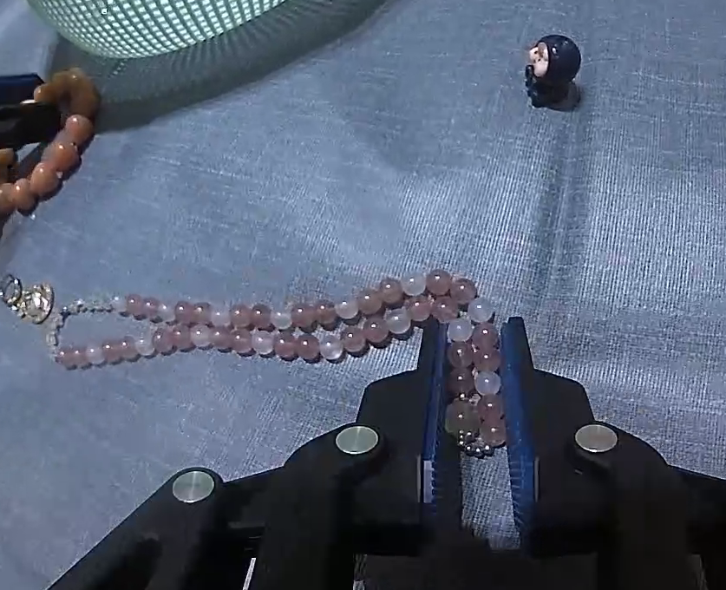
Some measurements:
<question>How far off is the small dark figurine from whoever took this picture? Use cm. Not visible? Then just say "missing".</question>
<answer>13.0 cm</answer>
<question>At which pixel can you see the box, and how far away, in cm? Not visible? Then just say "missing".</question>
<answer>missing</answer>
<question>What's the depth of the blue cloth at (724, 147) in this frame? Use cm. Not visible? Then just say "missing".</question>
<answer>11.7 cm</answer>
